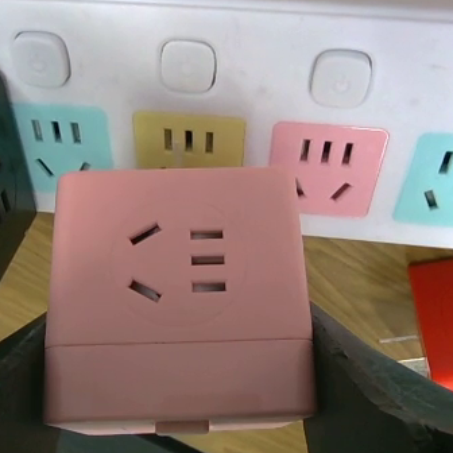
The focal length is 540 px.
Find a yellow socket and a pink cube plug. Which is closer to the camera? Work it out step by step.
Yellow socket: pixel (189, 138), depth ≈ 16.9 cm
Pink cube plug: pixel (181, 309), depth ≈ 11.7 cm
Compare the depths: 11.7 < 16.9
Closer to the camera: pink cube plug
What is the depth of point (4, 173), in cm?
16.4
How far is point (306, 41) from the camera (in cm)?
14.0
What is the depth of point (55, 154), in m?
0.175
